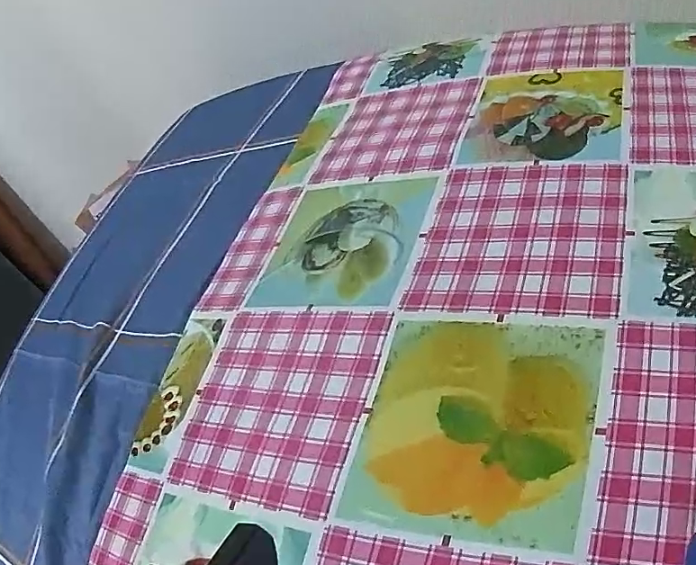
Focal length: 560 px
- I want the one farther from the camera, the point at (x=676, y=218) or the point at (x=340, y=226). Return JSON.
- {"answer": "point at (x=340, y=226)"}
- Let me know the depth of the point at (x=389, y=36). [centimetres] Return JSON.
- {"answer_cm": 57.1}
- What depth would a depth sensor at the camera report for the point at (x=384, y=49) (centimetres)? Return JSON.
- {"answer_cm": 58.5}
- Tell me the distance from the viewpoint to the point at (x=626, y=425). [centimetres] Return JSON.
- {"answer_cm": 21.2}
